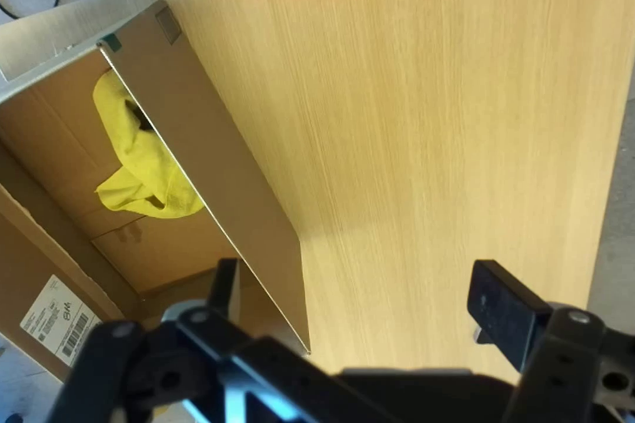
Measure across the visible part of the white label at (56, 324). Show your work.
True size ≈ 9.5 cm
Endpoints: (41, 344), (79, 298)
Size in pixels = √((79 − 41)² + (344 − 298)²) = 60 px
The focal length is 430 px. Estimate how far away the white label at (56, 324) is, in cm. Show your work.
Depth = focal length × true size ÷ size in pixels = 430 × 9.5 ÷ 60 = 68.1 cm
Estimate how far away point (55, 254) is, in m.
0.700
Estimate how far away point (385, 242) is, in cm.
83.1
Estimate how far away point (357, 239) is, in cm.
82.7
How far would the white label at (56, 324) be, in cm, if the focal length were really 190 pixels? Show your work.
Depth = focal length × true size ÷ size in pixels = 190 × 9.5 ÷ 60 = 30.1 cm
